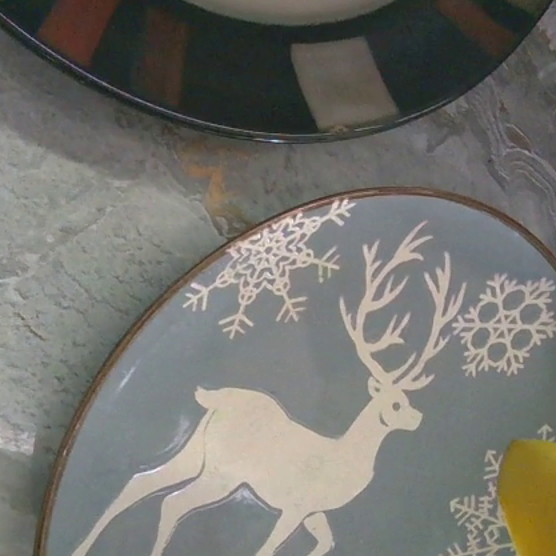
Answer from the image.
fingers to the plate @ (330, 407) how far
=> It's 88 millimeters.
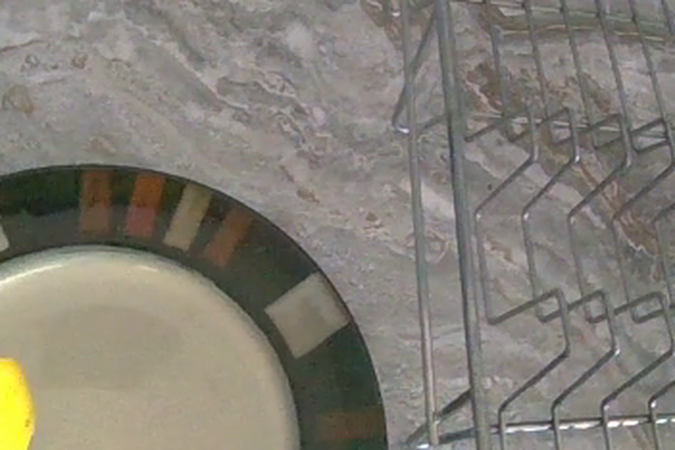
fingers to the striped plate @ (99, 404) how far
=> It's 237 millimeters.
